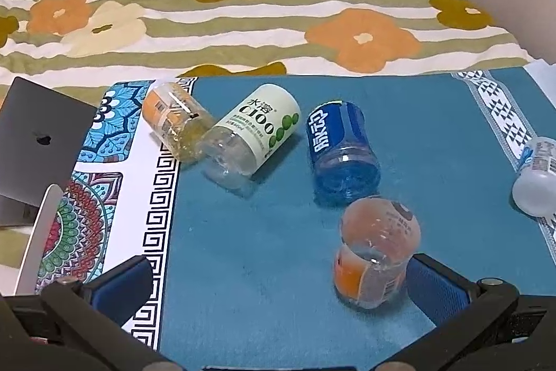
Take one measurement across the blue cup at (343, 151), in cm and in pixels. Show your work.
True size: about 5.9 cm
Opposite edges: (309, 157), (371, 148)
Apparent size = sqrt((371 - 309)^2 + (157 - 148)^2) = 63 px
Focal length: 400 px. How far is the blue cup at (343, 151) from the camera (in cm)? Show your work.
Distance from the camera = focal length * true size / apparent size = 400 * 5.9 / 63 = 37.5 cm
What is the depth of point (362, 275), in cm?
27.3
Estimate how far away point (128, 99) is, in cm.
50.3
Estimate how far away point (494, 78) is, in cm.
54.8
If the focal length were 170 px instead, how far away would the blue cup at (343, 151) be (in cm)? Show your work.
Distance from the camera = focal length * true size / apparent size = 170 * 5.9 / 63 = 15.9 cm
